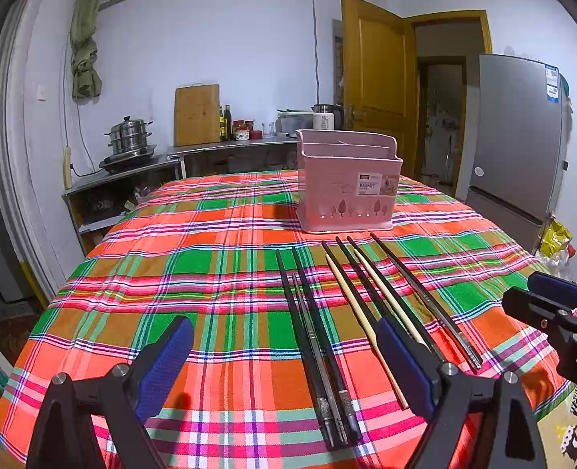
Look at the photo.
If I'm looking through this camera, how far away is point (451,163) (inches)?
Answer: 127.7 inches or so.
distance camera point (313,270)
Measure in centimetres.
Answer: It's 27.2 centimetres away.
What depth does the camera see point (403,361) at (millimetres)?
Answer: Close to 74 millimetres.
